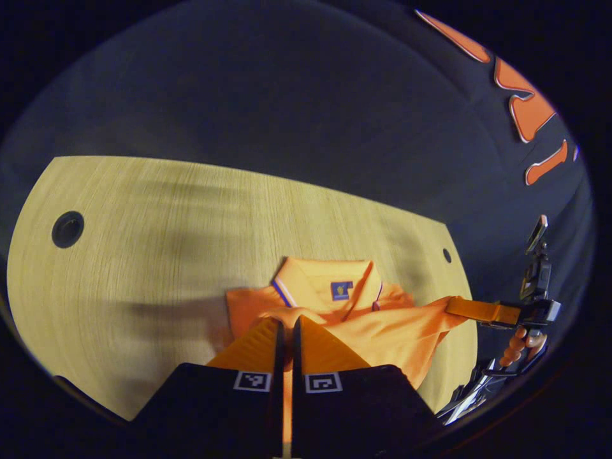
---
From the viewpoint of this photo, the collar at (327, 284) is 272 mm away.
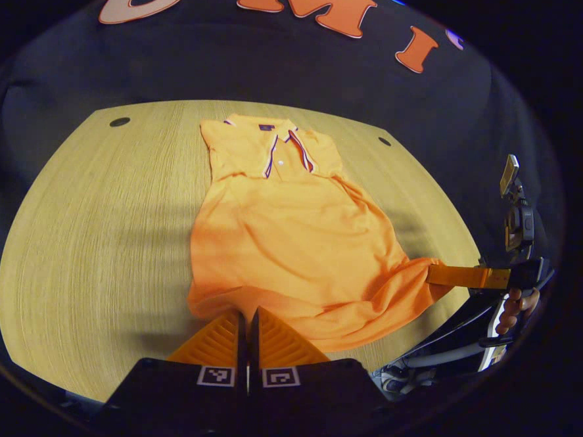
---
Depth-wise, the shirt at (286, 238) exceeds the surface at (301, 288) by 37 mm.
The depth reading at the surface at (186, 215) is 258 mm.
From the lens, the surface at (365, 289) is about 264 mm away.
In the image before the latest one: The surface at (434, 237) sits 557 mm from the camera.
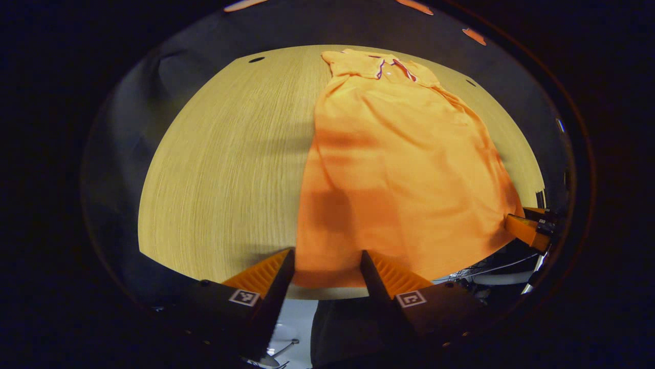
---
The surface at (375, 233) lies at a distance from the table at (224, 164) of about 190 mm.
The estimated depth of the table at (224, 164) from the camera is 172 mm.
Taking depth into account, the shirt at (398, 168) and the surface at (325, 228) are 97 mm apart.
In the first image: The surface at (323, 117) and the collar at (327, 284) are 255 mm apart.
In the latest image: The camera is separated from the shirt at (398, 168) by 151 mm.
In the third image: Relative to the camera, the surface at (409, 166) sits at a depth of 152 mm.
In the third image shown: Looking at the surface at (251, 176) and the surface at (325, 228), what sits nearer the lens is the surface at (325, 228).
